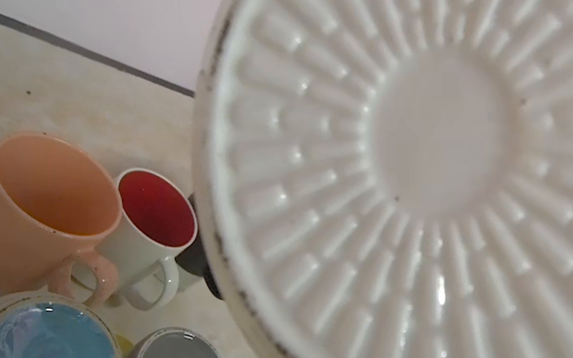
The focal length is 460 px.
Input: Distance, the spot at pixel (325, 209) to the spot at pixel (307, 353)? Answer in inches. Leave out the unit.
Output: 0.8
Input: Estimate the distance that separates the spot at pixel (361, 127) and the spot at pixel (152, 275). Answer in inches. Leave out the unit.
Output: 17.1
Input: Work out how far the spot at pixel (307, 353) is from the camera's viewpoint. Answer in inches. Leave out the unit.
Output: 2.7
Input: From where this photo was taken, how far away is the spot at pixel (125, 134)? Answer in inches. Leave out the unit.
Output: 26.0
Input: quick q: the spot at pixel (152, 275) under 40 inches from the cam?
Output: yes
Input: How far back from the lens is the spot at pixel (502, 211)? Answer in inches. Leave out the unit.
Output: 2.4
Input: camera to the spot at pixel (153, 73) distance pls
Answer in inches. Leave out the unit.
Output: 32.5
